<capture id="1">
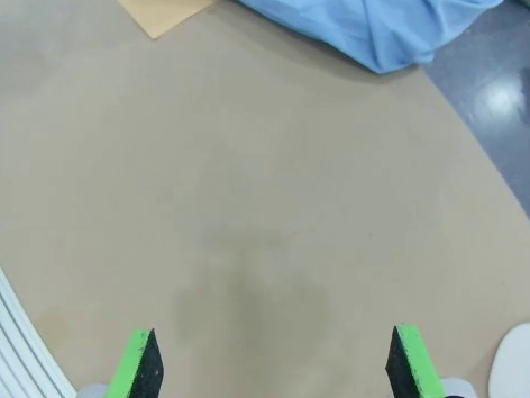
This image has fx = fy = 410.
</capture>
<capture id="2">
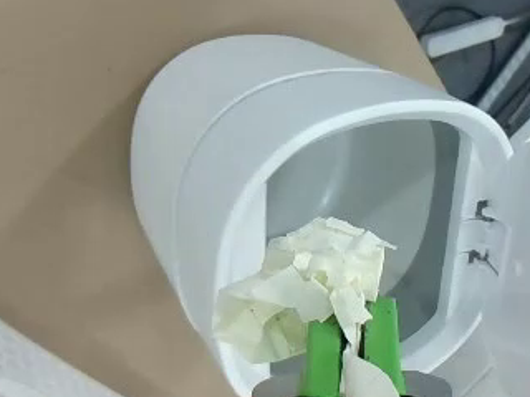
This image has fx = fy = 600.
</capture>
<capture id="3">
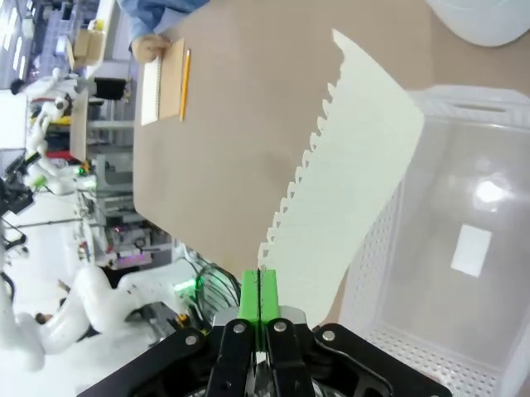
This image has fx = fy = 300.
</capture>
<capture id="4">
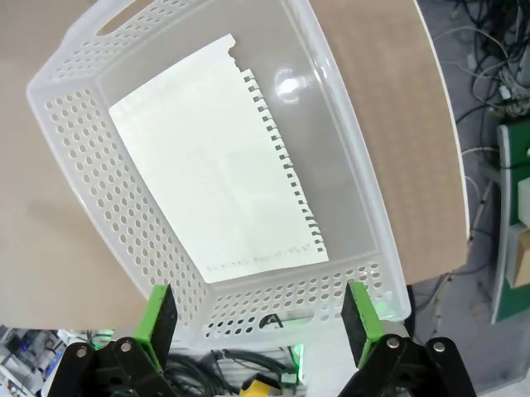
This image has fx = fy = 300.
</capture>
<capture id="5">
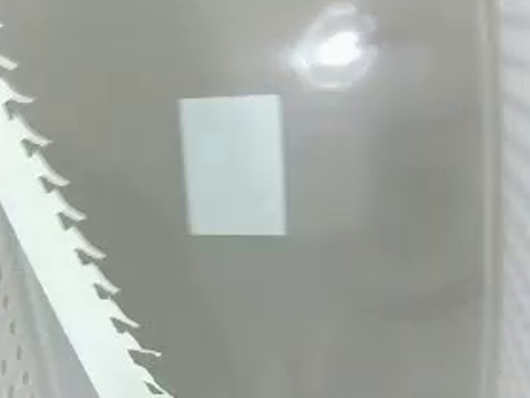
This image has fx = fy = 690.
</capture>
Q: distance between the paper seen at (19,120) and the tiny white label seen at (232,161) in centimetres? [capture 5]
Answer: 8.4
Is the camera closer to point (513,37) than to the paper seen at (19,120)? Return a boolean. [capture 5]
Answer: True
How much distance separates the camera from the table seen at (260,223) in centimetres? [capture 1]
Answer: 45.9
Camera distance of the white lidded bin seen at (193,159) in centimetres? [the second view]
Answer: 21.5
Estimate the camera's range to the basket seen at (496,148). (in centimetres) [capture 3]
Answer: 23.1
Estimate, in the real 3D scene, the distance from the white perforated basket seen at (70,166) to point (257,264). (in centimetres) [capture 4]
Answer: 19.7
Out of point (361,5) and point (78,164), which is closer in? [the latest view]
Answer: point (361,5)
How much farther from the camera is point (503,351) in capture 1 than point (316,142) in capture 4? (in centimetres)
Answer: 19.5
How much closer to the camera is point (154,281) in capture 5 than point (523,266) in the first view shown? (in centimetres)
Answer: 20.8
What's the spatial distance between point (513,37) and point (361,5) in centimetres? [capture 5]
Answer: 5.2
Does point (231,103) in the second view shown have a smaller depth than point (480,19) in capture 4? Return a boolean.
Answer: True
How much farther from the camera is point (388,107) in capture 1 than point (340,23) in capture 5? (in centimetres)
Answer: 27.5
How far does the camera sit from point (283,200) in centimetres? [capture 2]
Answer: 31.9
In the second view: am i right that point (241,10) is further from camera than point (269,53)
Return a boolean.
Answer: True
